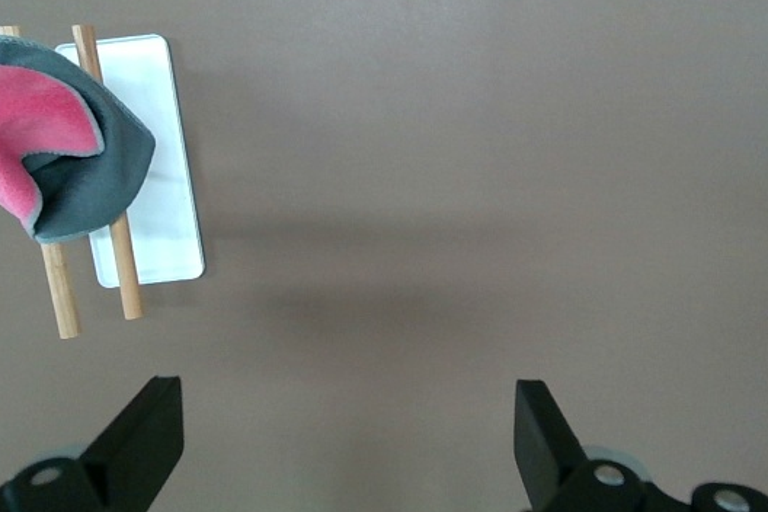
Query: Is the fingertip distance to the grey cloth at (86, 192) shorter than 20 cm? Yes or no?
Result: no
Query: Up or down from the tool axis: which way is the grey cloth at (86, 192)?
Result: up
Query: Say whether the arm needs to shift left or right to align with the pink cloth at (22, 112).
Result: left
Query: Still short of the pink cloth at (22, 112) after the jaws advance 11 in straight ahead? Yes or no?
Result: no
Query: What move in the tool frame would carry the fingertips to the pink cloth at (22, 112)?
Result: left: 22.8 cm, up: 8.6 cm, forward: 20.8 cm
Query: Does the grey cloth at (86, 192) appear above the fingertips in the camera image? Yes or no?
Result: yes
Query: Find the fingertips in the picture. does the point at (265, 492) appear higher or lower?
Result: lower
